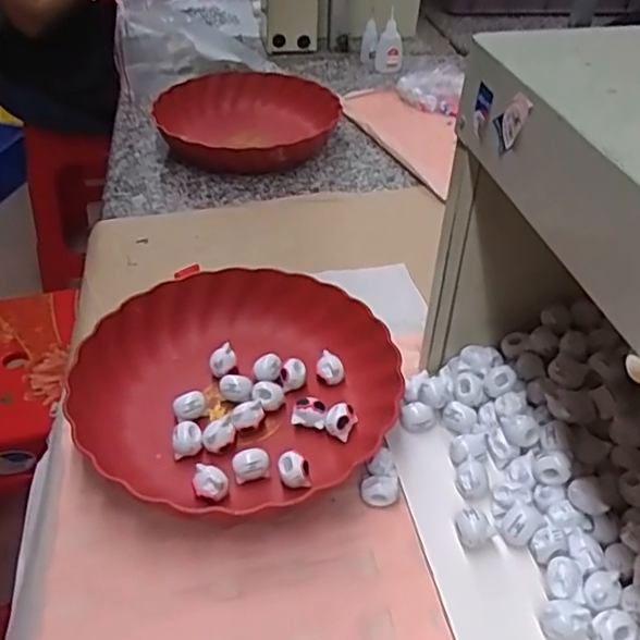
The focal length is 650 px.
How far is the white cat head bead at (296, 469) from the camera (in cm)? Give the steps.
Endpoints: (293, 450), (293, 489)
Real span ~ 2.7 cm
Span in pixels = 489 - 450 = 39 px
Distance = focal length * real span / span in pixels = 650 * 2.7 / 39 = 45.0 cm
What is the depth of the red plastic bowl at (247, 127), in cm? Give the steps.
Endpoints: (151, 113), (342, 113)
Real span ~ 26.6 cm
Span in pixels = 342 - 151 = 191 px
Distance = focal length * real span / span in pixels = 650 * 26.6 / 191 = 90.5 cm
